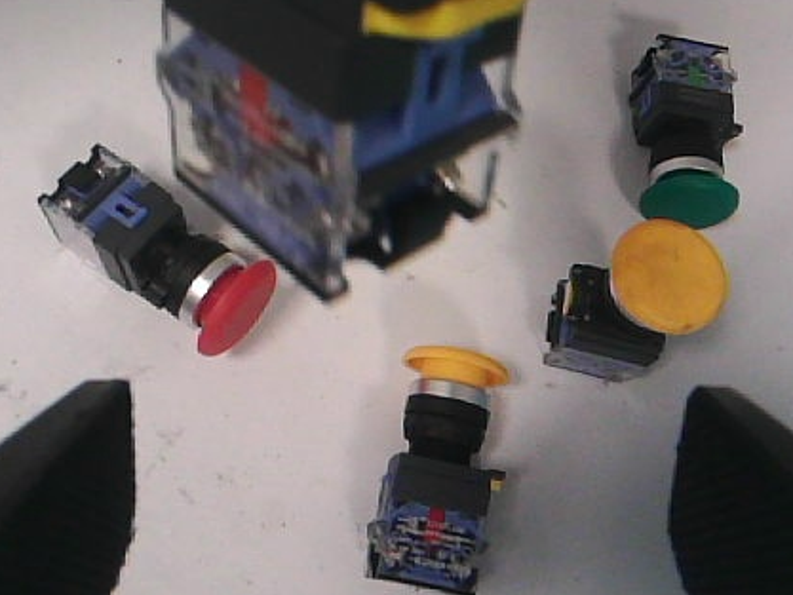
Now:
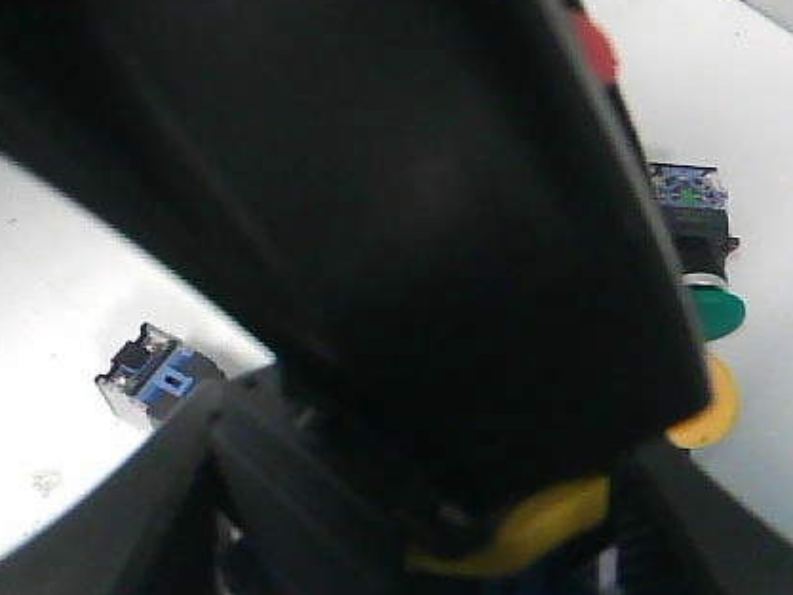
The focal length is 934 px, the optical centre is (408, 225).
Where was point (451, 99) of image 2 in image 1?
out of view
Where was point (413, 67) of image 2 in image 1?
out of view
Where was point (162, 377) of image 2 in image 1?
[113, 204]
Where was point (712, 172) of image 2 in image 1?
[723, 51]
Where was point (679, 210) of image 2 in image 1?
[684, 88]
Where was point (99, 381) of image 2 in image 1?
[43, 201]
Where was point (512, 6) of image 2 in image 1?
moved
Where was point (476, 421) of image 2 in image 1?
moved
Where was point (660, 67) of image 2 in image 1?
out of view
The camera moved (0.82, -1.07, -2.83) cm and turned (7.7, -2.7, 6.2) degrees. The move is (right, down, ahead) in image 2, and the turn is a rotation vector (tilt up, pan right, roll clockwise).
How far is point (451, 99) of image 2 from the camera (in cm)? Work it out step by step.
In image 1: out of view, so can't triangulate
Depth: about 6.3 cm
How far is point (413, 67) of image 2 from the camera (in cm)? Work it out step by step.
In image 1: out of view, so can't triangulate
Depth: about 6.2 cm
